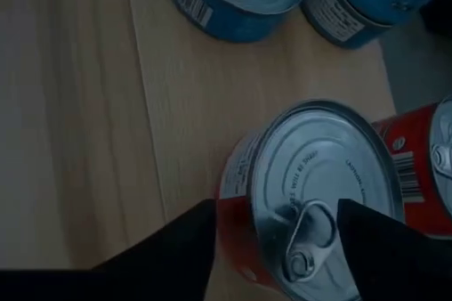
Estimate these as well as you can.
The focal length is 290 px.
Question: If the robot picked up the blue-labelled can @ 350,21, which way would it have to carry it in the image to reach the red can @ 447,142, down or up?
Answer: Down

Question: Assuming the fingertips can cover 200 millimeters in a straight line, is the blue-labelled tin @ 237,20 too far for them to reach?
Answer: No

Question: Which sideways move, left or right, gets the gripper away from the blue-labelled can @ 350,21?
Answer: Left

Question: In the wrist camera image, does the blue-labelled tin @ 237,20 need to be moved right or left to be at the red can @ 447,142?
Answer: Right

